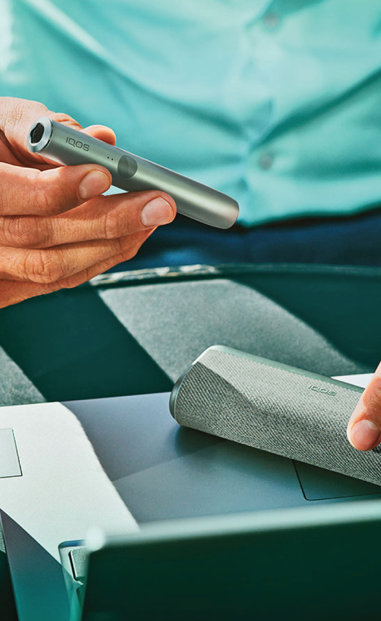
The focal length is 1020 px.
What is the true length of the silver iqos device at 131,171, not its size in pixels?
Approximately 9.6 centimetres.
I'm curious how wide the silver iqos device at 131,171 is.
Approximately 1.6 centimetres.
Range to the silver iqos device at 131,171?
Approximately 43.7 centimetres.
